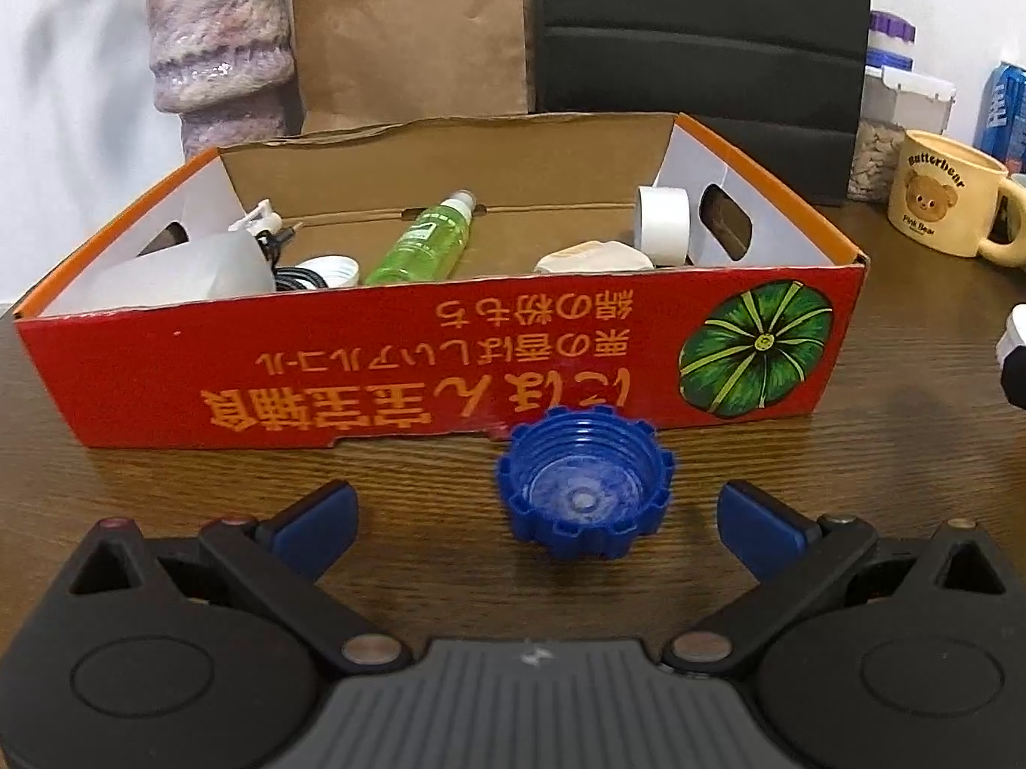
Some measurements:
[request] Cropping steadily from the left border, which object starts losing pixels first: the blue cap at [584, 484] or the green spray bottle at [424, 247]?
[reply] the green spray bottle
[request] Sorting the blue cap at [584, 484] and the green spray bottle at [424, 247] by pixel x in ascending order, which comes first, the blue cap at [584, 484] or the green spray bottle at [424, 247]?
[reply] the green spray bottle
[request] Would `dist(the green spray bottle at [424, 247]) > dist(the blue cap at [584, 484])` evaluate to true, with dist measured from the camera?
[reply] yes
